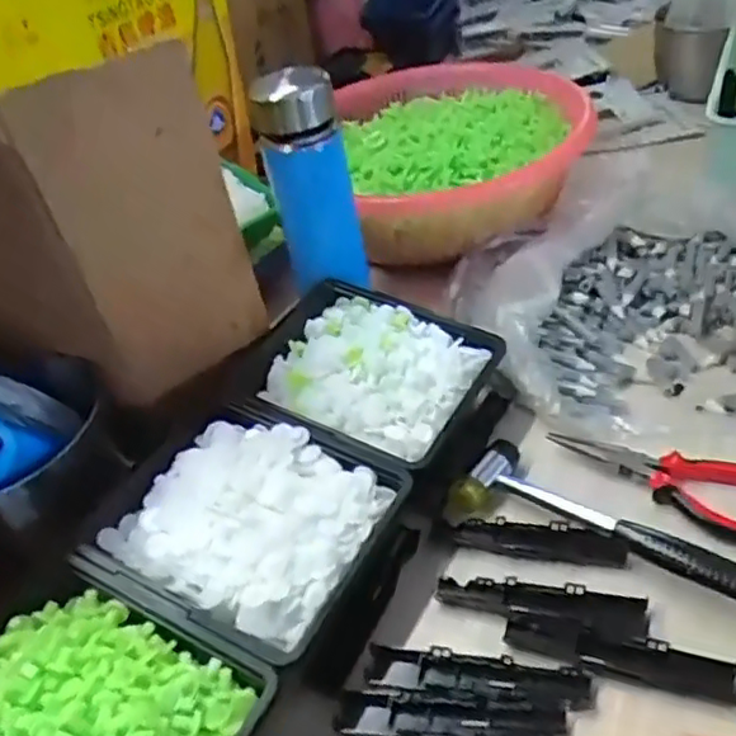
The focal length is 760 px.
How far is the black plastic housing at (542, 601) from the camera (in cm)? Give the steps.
Edges: (437, 584), (649, 618)
Real size ≈ 12.6 cm
Size in pixels = √((649 - 437)² + (618 - 584)²) = 215 px
Depth = focal length × real size / size in pixels = 760 × 12.6 / 215 = 44.5 cm
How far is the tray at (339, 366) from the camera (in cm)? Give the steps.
Edges: (271, 329), (468, 408)
Real size ≈ 15.8 cm
Size in pixels = √((468 - 271)² + (408 - 329)²) = 212 px
Depth = focal length × real size / size in pixels = 760 × 15.8 / 212 = 56.6 cm
